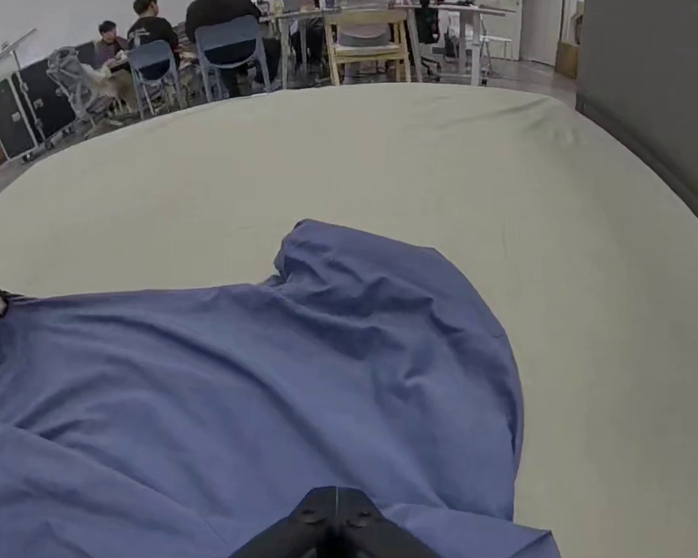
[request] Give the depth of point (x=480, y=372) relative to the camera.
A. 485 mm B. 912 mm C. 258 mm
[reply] C. 258 mm
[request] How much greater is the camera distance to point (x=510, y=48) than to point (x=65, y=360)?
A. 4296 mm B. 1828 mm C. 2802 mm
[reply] A. 4296 mm
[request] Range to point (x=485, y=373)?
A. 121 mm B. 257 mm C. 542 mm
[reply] B. 257 mm
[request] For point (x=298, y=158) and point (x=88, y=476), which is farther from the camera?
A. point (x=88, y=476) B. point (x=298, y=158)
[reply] B. point (x=298, y=158)
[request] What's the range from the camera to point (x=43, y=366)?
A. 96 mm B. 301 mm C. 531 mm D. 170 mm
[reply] B. 301 mm
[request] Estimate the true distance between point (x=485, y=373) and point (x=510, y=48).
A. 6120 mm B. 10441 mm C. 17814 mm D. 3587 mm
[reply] A. 6120 mm
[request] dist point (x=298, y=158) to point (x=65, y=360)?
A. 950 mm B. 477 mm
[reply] B. 477 mm
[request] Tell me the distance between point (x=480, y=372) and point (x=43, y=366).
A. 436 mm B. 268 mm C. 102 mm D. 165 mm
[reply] A. 436 mm
